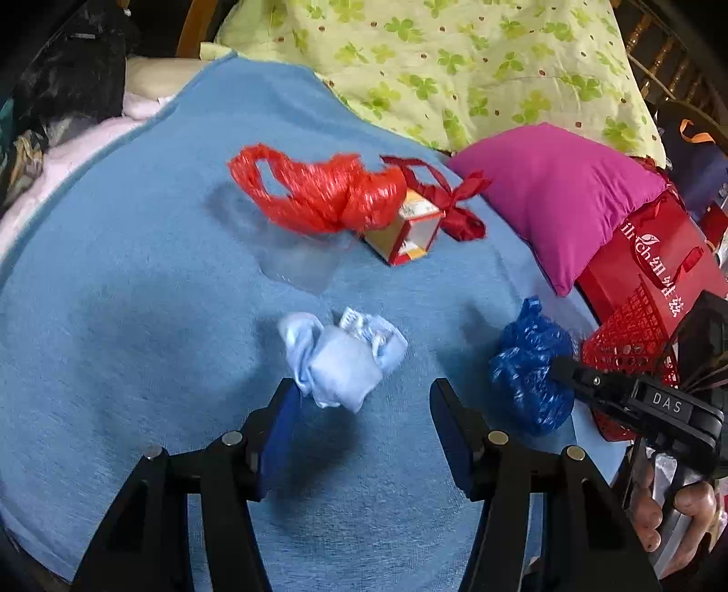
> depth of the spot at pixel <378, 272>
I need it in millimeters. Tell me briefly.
Looking through the camera, the spot at pixel <378, 272> is about 224 mm away.
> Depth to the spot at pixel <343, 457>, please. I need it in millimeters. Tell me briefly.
The z-distance from the camera to the spot at pixel <343, 457> is 126 mm.
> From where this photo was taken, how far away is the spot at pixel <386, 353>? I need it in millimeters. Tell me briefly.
The z-distance from the camera to the spot at pixel <386, 353> is 160 mm.
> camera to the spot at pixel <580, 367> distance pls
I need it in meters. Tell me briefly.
Measured from the camera, the spot at pixel <580, 367> is 0.137 m away.
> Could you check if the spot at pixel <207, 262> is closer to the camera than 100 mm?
no
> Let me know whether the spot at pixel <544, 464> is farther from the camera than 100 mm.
no
